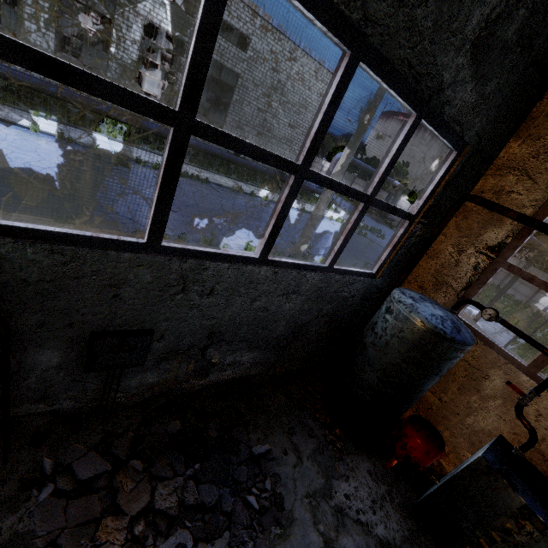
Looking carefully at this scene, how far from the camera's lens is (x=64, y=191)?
8609mm

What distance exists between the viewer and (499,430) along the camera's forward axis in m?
4.41

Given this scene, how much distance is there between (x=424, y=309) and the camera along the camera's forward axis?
4312 millimetres

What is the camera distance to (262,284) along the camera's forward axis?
372cm

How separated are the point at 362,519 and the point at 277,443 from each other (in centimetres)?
156

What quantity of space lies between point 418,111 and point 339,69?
1.32 m

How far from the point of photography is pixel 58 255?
2293 millimetres

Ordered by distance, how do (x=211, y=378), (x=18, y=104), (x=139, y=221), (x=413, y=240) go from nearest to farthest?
(x=211, y=378)
(x=413, y=240)
(x=139, y=221)
(x=18, y=104)

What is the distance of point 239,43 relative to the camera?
82.3ft

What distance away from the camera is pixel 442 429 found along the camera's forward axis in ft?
16.5

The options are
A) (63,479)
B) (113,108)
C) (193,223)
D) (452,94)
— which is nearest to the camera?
(63,479)

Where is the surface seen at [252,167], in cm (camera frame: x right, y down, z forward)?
(-186, -906, 2330)

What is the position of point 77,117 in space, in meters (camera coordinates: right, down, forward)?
(-10.79, -8.58, 15.05)

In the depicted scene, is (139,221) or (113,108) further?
(113,108)

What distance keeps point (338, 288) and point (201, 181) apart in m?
13.8

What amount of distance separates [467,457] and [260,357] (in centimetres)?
395

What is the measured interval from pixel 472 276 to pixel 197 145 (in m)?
20.3

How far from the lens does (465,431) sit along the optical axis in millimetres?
4762

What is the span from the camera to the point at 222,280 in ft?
10.9

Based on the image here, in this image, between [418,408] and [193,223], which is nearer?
[418,408]

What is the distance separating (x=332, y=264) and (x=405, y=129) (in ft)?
6.55

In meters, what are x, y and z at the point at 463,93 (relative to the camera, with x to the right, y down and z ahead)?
(2.38, -2.26, 3.43)

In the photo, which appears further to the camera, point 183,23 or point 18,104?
point 183,23
